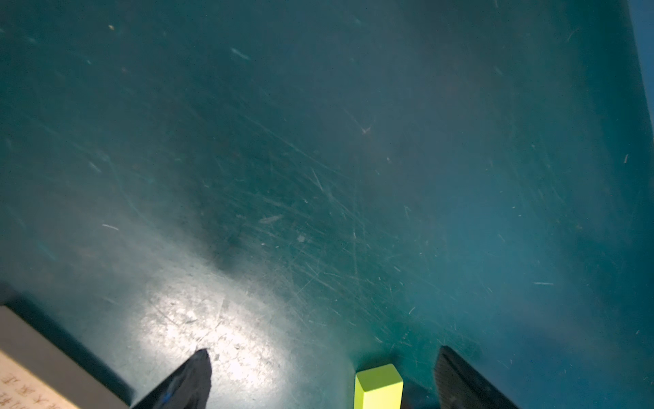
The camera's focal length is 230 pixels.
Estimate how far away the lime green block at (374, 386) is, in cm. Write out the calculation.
True span: about 3.3 cm
Endpoints: (355, 386), (402, 386)
Span in the image = 402 - 355 = 47 px
Distance from the camera = focal length * true span / span in the image = 230 * 3.3 / 47 = 16.1 cm
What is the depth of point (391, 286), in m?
0.149
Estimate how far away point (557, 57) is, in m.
0.136
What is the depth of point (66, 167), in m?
0.093
